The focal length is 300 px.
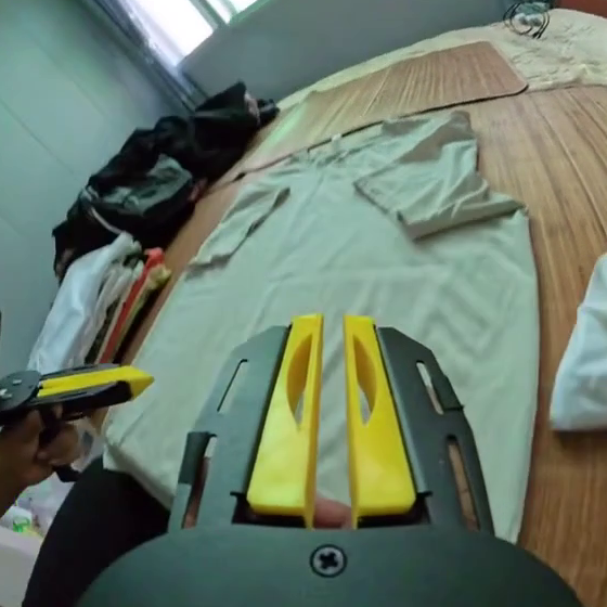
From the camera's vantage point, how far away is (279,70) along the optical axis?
72.79 inches

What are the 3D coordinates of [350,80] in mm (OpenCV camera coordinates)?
(168, -928, 1066)

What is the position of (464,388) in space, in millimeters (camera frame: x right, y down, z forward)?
(124, 64, 206)

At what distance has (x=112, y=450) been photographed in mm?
443

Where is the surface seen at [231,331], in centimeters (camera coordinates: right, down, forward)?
(-10.6, 3.9, 43.5)

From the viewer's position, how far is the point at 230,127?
109.5 centimetres

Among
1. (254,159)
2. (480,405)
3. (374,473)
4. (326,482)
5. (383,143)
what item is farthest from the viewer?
(254,159)

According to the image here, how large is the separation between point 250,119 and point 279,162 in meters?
0.55

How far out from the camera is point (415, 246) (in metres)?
0.33

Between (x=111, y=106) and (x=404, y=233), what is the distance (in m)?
2.81

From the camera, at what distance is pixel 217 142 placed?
1091 mm

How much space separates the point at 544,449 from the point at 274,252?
44.9 cm

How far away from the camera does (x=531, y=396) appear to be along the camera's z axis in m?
0.17

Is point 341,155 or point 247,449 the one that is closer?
point 247,449

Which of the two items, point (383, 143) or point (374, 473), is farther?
point (383, 143)

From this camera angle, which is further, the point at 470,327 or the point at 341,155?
the point at 341,155

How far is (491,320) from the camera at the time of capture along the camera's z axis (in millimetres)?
226

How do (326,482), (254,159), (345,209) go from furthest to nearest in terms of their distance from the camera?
(254,159) > (345,209) > (326,482)

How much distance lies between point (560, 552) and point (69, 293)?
0.98 m

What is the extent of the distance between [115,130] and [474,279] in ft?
9.22

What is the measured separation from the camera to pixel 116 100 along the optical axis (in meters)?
1.97

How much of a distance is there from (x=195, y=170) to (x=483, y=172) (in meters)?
0.98

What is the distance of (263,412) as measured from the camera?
0.257ft
